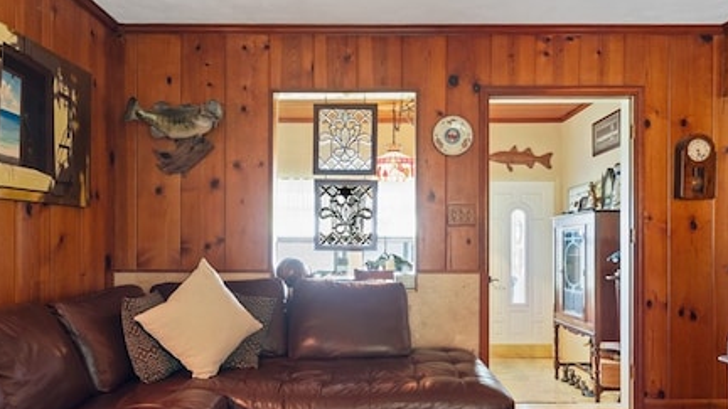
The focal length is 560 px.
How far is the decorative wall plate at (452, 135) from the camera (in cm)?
366.6
